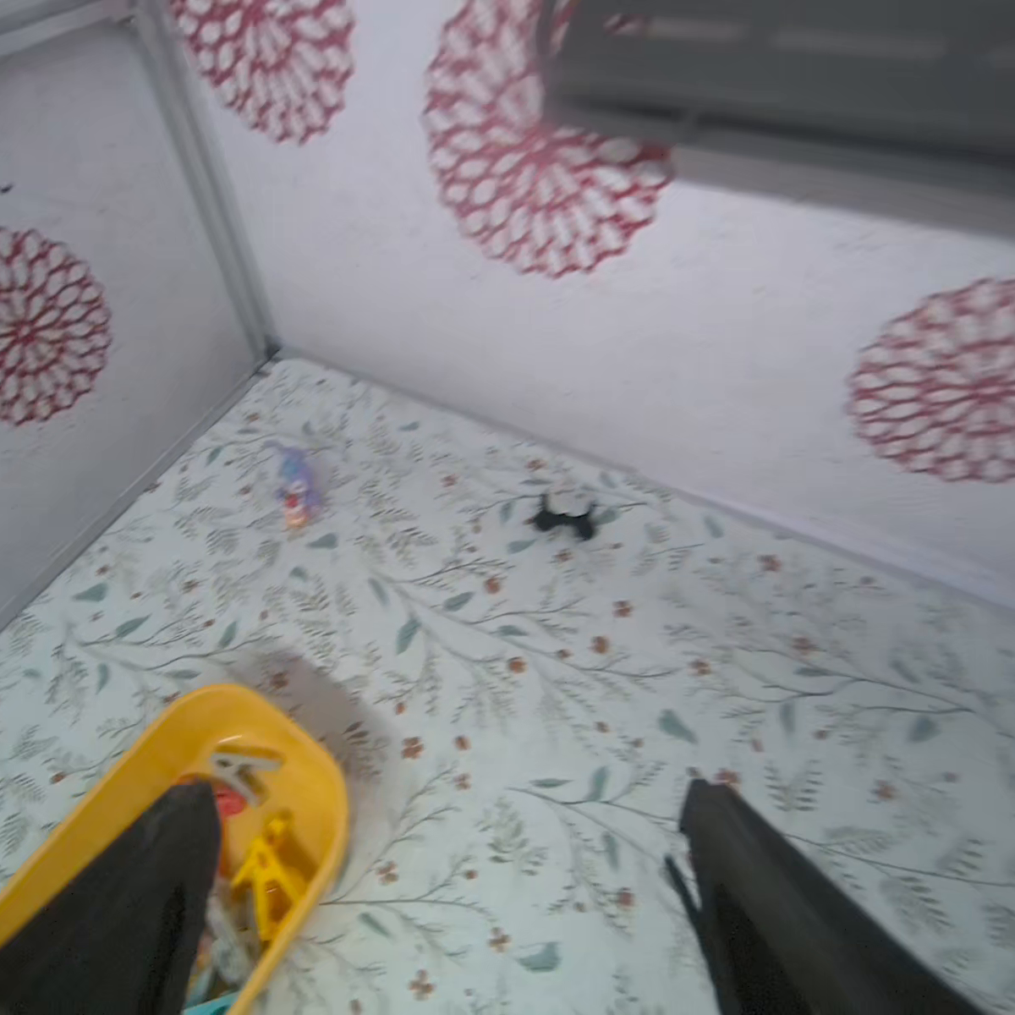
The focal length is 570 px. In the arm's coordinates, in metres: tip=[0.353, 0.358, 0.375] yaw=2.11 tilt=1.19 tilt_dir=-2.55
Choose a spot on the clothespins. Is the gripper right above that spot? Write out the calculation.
Clothespins: pixel (270, 869)
Going straight down, the gripper lands at: (508, 980)
Offset right in the picture ≈ -0.159 m
Offset up in the picture ≈ 0.053 m
Picture right, in the arm's axes = (cos(yaw), sin(yaw)) = (cos(2.11), sin(2.11)) = (-0.513, 0.858)
Picture up, in the arm's axes = (-sin(yaw), cos(yaw)) = (-0.858, -0.513)
Move = offset right * picture right + offset up * picture up = -0.159 * (-0.513, 0.858) + 0.053 * (-0.858, -0.513) = (0.036, -0.164) m
Goal = tip + move = (0.353, 0.358) + (0.036, -0.164) = (0.389, 0.194) m
Length of the move = sqrt(0.036^2 + (-0.164)^2) = 0.168 m
Lined up (within 0.02 m)? 0.168 >= 0.02, so no
